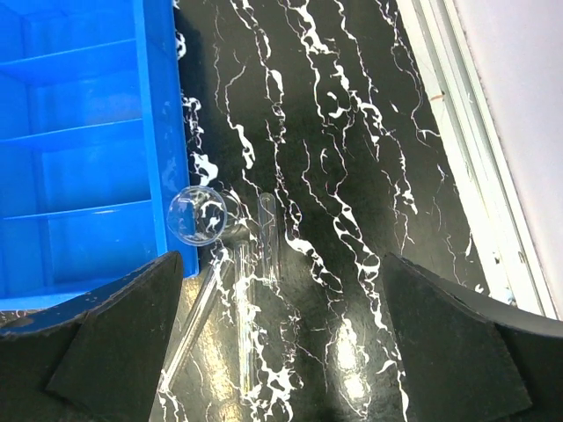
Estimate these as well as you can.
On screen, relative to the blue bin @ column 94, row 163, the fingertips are lower.
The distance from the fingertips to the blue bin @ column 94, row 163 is 0.35 metres.
